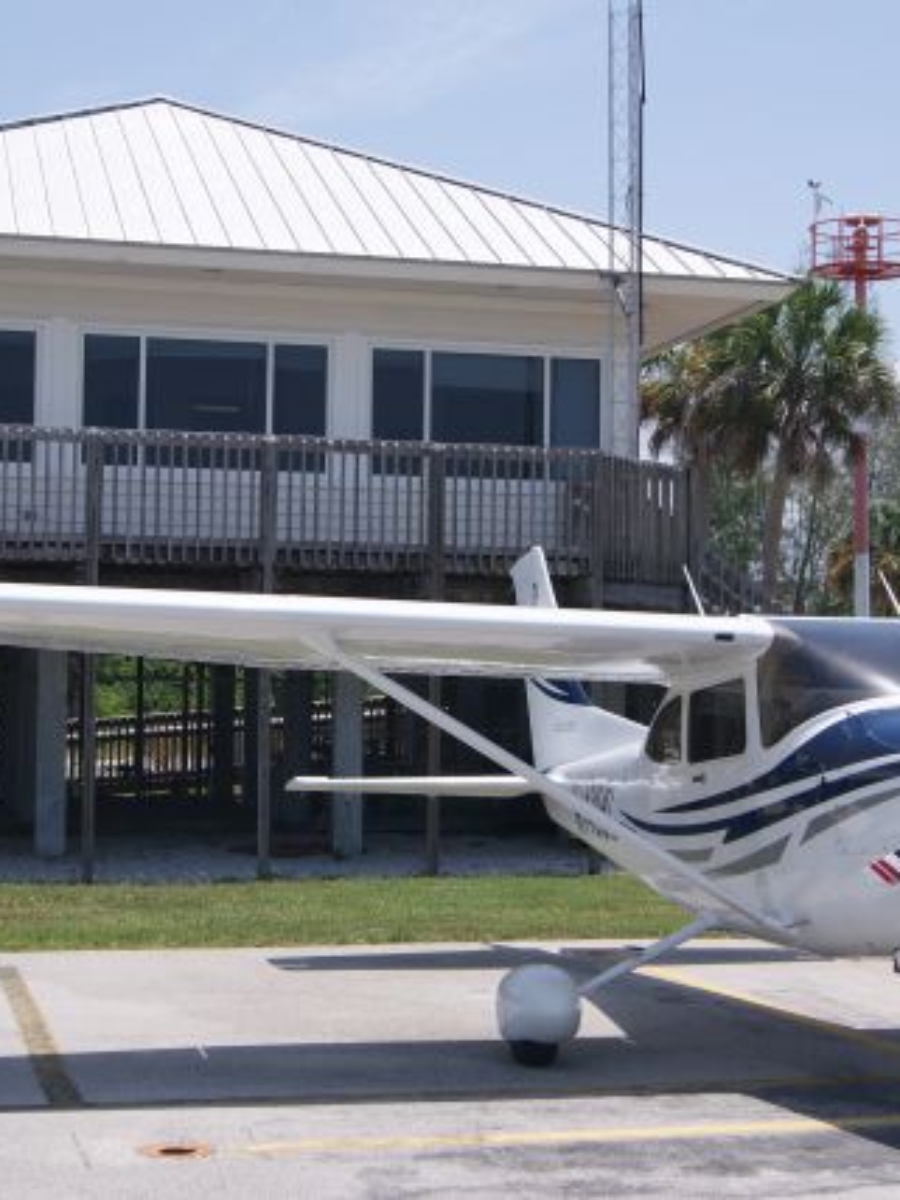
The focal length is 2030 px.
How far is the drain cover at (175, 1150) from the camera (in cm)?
790.2
